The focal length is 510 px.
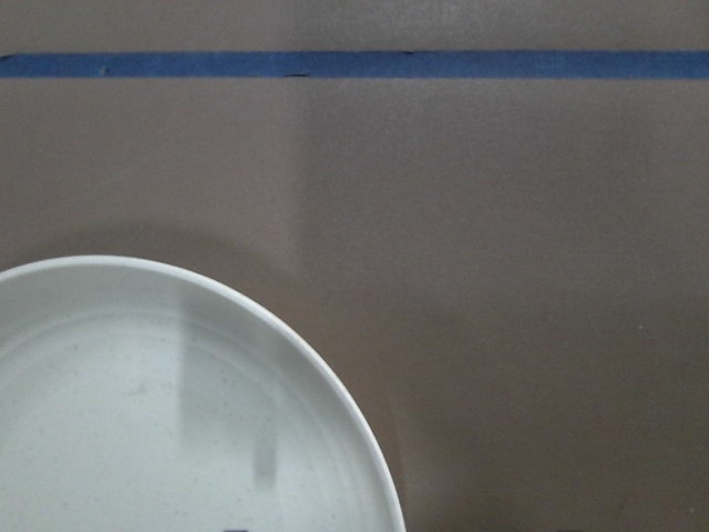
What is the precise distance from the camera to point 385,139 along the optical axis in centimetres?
19.4

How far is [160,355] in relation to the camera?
0.192 m

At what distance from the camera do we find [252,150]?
0.199m

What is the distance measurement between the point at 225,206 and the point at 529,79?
12.4cm

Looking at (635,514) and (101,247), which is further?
(101,247)

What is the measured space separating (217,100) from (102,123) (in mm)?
48

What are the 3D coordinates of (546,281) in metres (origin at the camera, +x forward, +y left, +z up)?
(0.186, -0.070, -0.006)

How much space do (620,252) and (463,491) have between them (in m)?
0.103

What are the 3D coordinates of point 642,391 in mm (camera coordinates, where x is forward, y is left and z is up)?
(182, -102, -45)

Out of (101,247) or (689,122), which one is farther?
(101,247)

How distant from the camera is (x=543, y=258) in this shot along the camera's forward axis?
187mm

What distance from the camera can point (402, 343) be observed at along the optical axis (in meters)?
0.191

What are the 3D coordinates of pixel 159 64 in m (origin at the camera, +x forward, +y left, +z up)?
(0.204, 0.078, 0.080)

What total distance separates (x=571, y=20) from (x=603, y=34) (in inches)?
0.50

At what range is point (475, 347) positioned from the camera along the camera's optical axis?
0.188 meters

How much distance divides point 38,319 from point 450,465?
0.161 m

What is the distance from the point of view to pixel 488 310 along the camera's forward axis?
18.8 cm

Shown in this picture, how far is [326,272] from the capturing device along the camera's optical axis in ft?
0.638

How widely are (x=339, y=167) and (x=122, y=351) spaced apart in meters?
0.108

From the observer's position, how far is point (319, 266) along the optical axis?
7.67 inches
